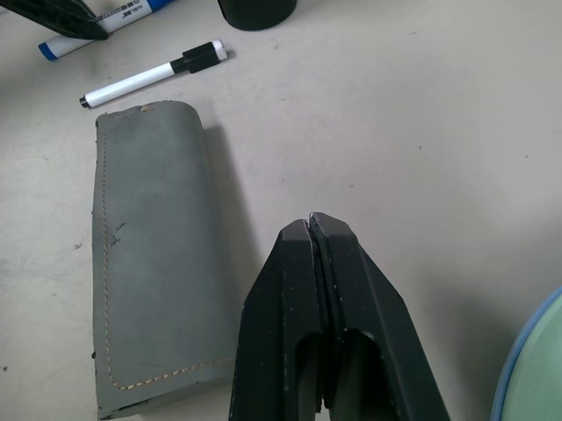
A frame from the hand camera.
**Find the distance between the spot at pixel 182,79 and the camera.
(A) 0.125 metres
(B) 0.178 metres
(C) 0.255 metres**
(C)

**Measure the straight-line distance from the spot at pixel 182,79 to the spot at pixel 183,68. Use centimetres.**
0.7 centimetres

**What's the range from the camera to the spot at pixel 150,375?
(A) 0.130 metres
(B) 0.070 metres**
(A)

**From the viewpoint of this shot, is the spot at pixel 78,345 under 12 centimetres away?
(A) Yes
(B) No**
(B)

